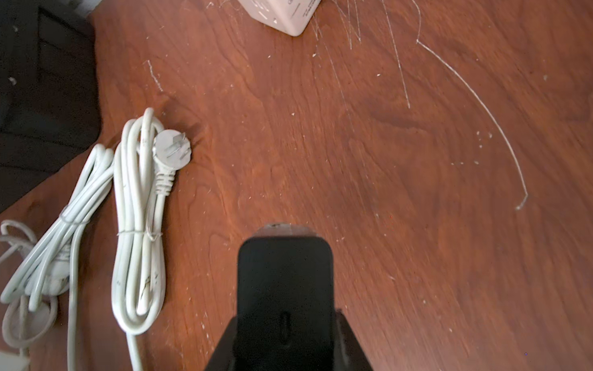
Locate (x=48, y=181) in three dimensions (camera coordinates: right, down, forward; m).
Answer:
(-0.332, -0.005, 0.352)

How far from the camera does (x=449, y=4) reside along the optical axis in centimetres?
17.7

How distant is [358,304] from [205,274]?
0.128 meters

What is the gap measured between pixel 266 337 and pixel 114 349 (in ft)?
0.914

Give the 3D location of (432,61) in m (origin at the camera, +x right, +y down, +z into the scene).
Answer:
(0.089, -0.076, 0.177)

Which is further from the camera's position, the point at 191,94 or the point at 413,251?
the point at 191,94

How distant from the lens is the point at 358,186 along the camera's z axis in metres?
0.185

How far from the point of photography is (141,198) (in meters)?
0.229

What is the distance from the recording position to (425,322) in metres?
0.159

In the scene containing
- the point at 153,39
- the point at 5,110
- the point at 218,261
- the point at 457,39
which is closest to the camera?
the point at 457,39

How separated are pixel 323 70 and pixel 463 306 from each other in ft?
0.564

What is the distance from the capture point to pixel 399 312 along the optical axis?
0.540 ft

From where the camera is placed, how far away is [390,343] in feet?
0.540

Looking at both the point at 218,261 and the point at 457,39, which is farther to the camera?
the point at 218,261

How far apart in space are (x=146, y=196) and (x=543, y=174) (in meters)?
0.279

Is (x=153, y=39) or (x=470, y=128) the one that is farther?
(x=153, y=39)

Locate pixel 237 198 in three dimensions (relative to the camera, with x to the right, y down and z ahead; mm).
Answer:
(-50, 10, 224)

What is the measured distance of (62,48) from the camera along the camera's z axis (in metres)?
0.315

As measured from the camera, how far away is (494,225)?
0.502 ft

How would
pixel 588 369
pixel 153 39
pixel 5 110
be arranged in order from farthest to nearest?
1. pixel 153 39
2. pixel 5 110
3. pixel 588 369

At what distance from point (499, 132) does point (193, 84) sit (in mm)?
254

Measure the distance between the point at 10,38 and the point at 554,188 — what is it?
46.5cm

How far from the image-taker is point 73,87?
1.016 ft
